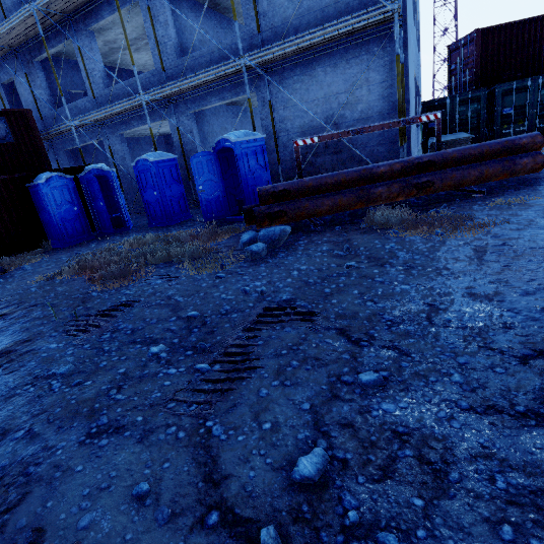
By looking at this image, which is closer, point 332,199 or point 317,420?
point 317,420

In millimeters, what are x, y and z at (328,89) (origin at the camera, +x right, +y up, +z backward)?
(1711, 5664, -10045)

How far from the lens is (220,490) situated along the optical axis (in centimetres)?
186

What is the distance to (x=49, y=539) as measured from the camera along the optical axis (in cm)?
175

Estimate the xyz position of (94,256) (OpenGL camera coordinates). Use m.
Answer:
(-4.56, 0.41, -8.04)

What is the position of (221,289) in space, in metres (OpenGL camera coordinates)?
(-0.75, -0.25, -4.69)

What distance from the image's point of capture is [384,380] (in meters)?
2.50

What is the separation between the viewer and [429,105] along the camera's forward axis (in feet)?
49.3

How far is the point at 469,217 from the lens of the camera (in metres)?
5.83

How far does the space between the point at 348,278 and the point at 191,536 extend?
131 inches

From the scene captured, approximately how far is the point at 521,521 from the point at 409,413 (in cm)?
70

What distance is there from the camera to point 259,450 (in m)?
2.07

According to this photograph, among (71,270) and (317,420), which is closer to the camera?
(317,420)

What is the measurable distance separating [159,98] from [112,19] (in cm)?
429

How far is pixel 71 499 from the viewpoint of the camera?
1942mm

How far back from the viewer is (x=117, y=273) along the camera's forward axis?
5.87 meters

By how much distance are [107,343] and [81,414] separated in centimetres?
136

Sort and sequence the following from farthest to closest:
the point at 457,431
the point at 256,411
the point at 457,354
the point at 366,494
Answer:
the point at 457,354 → the point at 256,411 → the point at 457,431 → the point at 366,494

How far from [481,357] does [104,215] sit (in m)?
11.4

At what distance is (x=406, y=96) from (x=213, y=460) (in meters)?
10.6

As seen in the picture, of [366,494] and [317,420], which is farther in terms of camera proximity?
[317,420]

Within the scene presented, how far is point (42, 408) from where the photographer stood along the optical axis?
9.21ft

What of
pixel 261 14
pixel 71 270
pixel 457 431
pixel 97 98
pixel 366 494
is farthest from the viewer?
pixel 97 98
